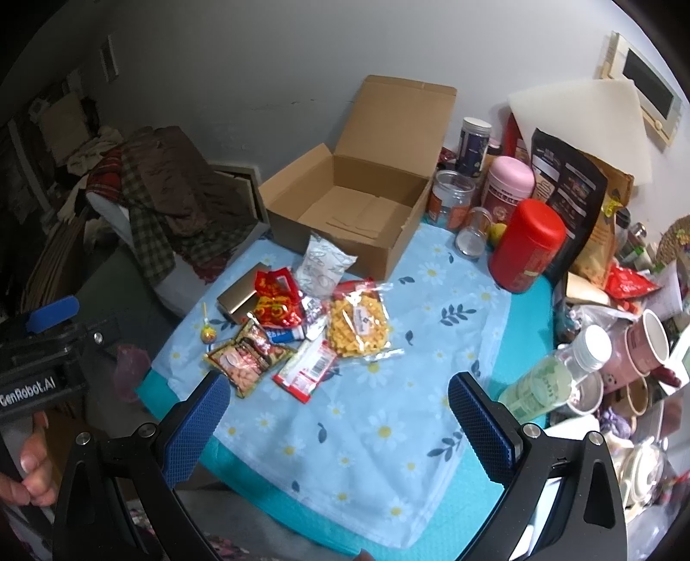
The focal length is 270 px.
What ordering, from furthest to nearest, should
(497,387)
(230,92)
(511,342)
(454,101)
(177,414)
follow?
(230,92) → (454,101) → (511,342) → (497,387) → (177,414)

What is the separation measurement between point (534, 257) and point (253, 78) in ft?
2.992

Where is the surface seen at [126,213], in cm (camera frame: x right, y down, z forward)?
(-68.5, -25.9, 61.8)

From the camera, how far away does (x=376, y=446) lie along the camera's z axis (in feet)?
0.926

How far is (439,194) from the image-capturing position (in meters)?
0.451

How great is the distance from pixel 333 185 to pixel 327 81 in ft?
1.042

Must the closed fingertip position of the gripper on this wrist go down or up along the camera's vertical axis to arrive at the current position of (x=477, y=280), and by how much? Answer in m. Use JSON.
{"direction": "up", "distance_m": 0.062}

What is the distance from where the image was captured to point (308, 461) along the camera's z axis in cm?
27.3

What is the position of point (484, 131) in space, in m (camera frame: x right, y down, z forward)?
(0.260, -0.294, 0.363)

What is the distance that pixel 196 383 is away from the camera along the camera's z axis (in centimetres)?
33.2

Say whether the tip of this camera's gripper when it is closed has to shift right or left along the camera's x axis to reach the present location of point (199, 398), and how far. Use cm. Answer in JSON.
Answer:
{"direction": "left", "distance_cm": 5.2}

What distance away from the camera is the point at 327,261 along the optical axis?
14.94 inches

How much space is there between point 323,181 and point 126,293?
0.896 metres

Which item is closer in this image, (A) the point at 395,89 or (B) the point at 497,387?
(B) the point at 497,387

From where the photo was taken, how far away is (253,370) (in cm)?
31.5

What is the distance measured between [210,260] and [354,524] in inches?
34.64

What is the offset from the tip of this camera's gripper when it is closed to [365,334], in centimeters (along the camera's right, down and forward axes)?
(3.1, 1.5, 21.4)

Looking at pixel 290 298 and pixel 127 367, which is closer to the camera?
pixel 290 298

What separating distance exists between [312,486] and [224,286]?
341mm

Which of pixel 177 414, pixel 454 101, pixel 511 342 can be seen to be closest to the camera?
pixel 177 414

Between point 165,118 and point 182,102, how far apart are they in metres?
0.241

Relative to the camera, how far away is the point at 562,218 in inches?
13.25

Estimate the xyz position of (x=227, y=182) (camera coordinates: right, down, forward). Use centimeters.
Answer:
(-49.2, -49.1, 101.6)

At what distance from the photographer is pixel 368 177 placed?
0.543m

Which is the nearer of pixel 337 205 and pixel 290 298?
pixel 290 298

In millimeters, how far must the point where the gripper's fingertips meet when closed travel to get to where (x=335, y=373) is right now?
226

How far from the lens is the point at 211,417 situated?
87 mm
